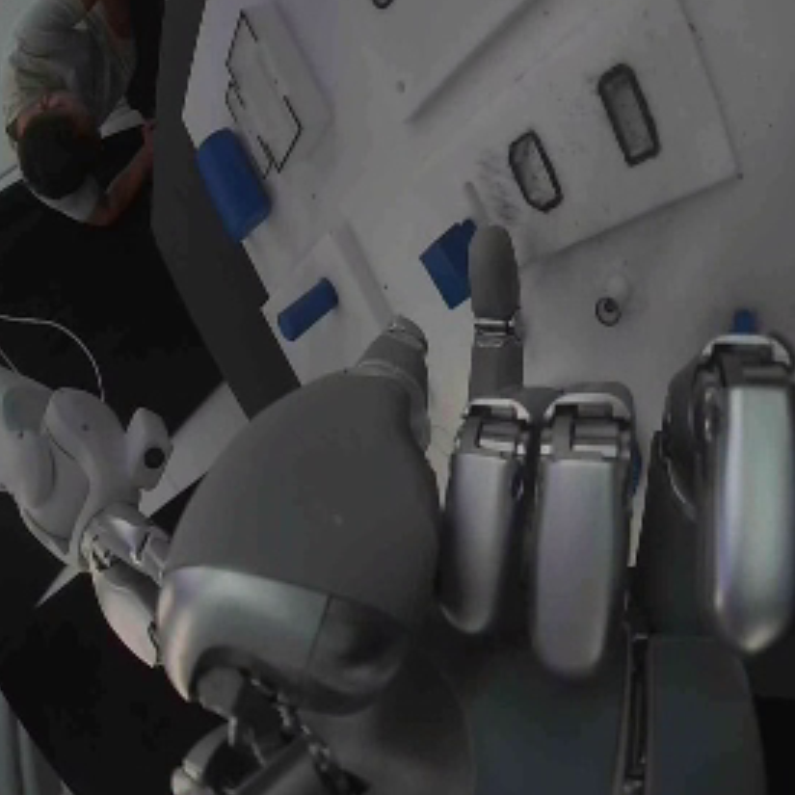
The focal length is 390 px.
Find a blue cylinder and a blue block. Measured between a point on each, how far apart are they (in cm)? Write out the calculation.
Blue cylinder: at (238, 195), depth ~ 23.6 cm
Blue block: at (446, 261), depth ~ 14.0 cm
Difference across the image ~ 14.6 cm
Depth difference = 23.6 - 14.0 = 9.6 cm
Straight-line distance = sqrt(difference across the image**2 + depth difference**2) = sqrt(14.6**2 + 9.6**2) = 17.5 cm
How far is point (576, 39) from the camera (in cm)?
9.5
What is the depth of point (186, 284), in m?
0.517
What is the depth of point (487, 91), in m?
0.129
